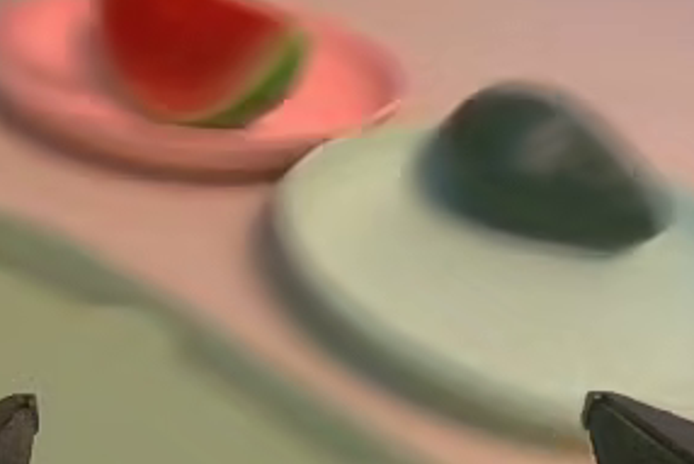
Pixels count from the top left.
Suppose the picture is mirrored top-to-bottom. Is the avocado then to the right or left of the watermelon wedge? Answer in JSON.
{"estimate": "right"}
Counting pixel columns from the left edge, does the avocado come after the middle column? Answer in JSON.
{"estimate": "yes"}
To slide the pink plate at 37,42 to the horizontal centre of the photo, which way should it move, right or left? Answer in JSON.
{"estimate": "right"}
